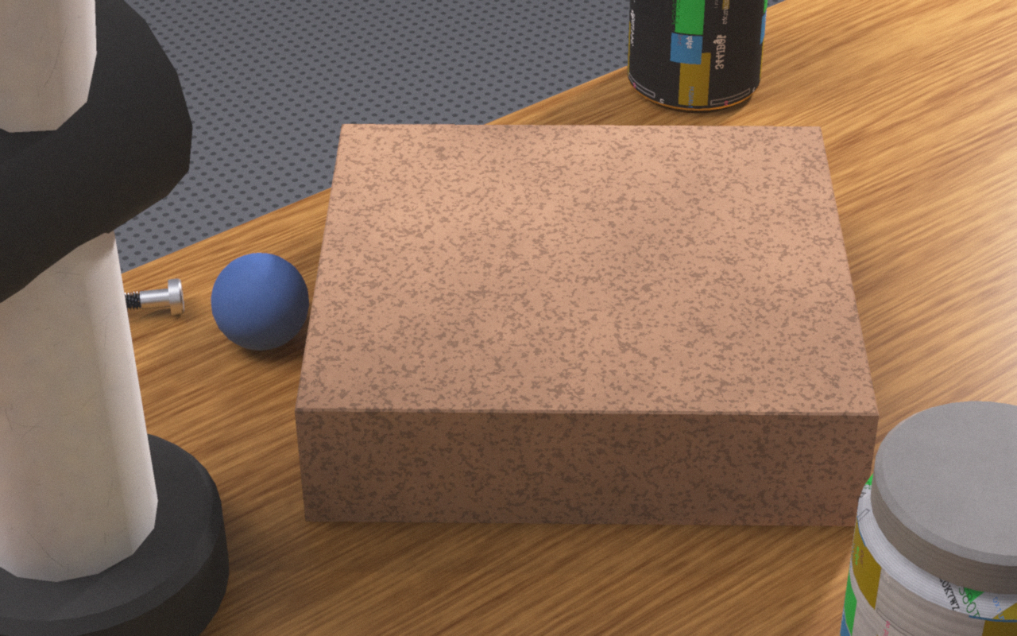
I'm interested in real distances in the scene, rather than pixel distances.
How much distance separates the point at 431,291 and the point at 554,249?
2.13 inches

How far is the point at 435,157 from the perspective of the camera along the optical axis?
805 millimetres

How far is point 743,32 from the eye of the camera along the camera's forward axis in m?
0.91

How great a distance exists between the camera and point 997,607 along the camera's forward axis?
1.759ft

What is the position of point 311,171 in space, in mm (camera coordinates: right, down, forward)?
(-246, -183, 2400)

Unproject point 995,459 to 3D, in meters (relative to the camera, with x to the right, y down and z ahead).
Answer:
(0.141, 0.041, 0.558)

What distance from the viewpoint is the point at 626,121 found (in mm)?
930

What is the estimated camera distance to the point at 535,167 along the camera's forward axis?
79.8cm

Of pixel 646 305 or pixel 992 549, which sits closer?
pixel 992 549

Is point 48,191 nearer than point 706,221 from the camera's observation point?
Yes

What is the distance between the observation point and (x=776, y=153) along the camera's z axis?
31.70 inches

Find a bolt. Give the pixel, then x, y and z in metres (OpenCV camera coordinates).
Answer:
[159,298], at (-0.146, -0.008, 0.804)

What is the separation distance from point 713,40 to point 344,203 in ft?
0.73

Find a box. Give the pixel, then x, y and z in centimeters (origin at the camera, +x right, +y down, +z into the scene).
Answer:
[584,330], at (2.8, 0.5, 71.2)

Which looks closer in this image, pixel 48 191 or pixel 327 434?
pixel 48 191

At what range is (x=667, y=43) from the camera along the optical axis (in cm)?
91.2

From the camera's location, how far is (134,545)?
64.9 cm

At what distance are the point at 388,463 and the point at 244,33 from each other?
2.06 metres

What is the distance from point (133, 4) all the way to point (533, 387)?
7.150 feet
